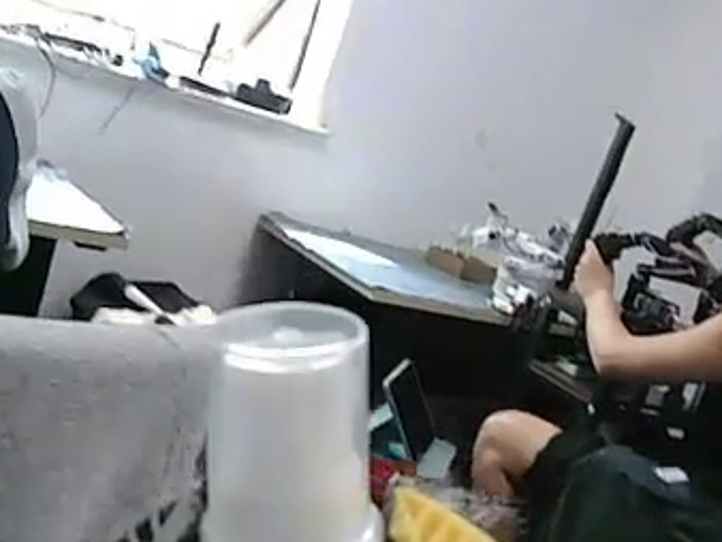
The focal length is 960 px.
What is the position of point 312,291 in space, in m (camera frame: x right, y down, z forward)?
(-0.126, 0.053, 2.509)

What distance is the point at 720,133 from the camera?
9.870 feet

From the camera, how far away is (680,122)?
10.212 ft

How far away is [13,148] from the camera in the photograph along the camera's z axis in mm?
912

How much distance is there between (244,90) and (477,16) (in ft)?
2.345

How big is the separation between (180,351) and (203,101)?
190.9cm

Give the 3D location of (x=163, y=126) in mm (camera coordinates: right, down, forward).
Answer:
(-488, -355, 2375)

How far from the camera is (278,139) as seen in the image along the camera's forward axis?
2536 millimetres

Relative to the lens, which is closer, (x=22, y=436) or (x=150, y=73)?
(x=22, y=436)

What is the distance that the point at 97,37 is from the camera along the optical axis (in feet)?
7.412

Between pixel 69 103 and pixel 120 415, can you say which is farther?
pixel 69 103

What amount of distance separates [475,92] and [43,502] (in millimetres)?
2404

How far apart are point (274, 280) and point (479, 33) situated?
2.948 ft

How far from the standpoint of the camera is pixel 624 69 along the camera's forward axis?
3003 mm

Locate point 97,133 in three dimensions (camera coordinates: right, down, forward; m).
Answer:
(-0.631, -0.329, 2.295)

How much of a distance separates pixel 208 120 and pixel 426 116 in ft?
2.129

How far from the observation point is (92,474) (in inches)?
21.31

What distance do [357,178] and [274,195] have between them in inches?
10.00

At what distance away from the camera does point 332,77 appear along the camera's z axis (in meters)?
2.557

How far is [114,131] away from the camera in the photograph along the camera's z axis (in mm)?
2314
